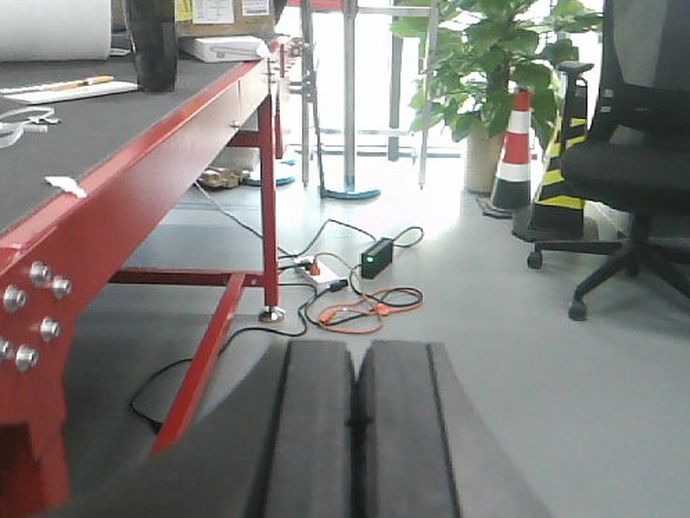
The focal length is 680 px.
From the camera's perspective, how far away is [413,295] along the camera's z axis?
2.17 m

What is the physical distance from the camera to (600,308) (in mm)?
2111

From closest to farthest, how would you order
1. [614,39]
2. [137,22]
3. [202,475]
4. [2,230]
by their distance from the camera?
[202,475]
[2,230]
[137,22]
[614,39]

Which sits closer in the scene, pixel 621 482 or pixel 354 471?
pixel 354 471

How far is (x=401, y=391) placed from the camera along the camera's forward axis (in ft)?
0.34

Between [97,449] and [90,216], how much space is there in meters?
1.01

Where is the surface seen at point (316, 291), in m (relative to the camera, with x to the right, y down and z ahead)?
(-0.090, 0.102, 2.145)

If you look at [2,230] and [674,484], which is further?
[674,484]

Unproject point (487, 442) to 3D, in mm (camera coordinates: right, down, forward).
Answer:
(20, 25, 95)

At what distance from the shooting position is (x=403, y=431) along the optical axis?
0.10 metres

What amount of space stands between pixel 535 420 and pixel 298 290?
838 millimetres

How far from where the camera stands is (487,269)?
2.41 metres

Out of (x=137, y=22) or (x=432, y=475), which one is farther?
(x=137, y=22)

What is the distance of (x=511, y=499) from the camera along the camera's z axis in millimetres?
83

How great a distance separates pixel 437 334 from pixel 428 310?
0.15 metres

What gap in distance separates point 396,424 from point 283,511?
2.1cm

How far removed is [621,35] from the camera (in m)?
2.88

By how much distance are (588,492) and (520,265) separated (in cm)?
109.1

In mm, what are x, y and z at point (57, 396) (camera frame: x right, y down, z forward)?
(-229, 110, 548)

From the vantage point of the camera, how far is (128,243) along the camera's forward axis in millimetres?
732

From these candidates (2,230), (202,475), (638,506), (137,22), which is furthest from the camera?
(638,506)

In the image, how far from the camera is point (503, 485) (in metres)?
0.09

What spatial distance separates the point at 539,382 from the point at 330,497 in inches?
70.14
